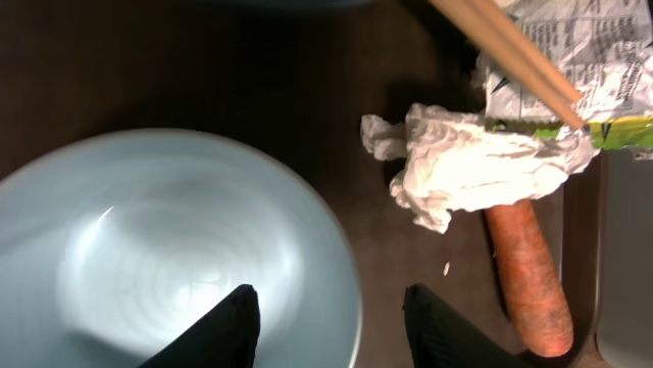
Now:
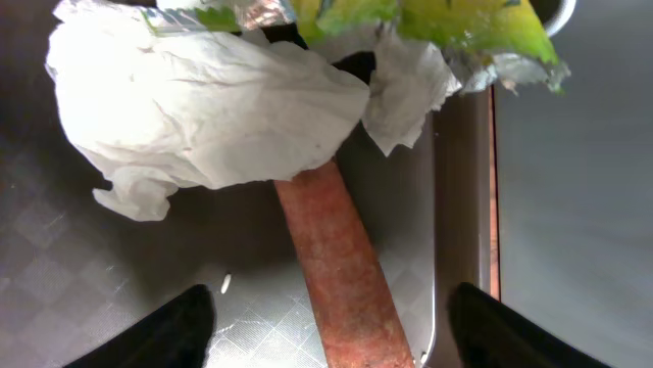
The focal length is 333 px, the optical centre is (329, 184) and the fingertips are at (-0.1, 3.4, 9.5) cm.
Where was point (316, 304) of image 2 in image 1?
[515, 279]
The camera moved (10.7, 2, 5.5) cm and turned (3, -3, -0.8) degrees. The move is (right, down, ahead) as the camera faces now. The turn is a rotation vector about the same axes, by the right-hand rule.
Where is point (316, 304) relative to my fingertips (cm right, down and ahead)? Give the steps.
In image 1: (515, 279)
Lens distortion: small
With the camera's turn undone = (515, 279) rotated by (-3, 3, 0.8) degrees = (541, 304)
Shift in x = 541 - 316 = 225 px
Pixels from centre = 541 - 329 = 212 px
Depth = (focal length * move right - pixels from centre * move ahead) / shift = (333 * 10.7 - 212 * 5.5) / 225 = (3563.1 - 1166) / 225 = 2397.1 / 225 = 10.7 cm
Right of the camera = (x - centre x) * depth / focal length = (316 - 329) * 10.7 / 333 = -0.4 cm
Down from the camera = (y - centre y) * depth / focal length = (304 - 184) * 10.7 / 333 = 3.9 cm
From the fingertips = (right, down, depth) - fingertips = (-0.4, 3.9, 10.7) - (-0.1, 3.4, 9.5) = (-0.3, 0.5, 1.2) cm
Would the fingertips close on that exact spot? maybe
